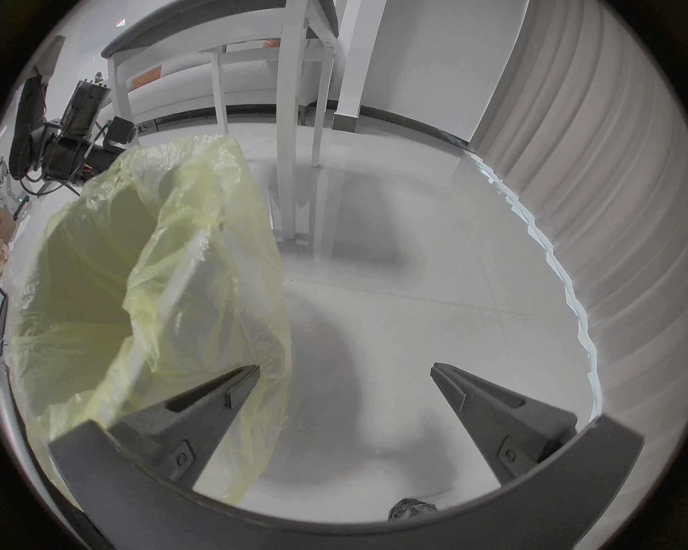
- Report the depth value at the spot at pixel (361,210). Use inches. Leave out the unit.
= 19.2
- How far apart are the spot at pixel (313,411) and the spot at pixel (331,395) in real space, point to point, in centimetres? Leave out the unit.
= 3.6
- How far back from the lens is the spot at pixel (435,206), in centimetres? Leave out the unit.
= 58.5
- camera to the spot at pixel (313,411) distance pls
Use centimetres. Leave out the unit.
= 22.4
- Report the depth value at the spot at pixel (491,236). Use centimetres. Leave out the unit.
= 57.0
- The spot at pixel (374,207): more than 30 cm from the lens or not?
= yes
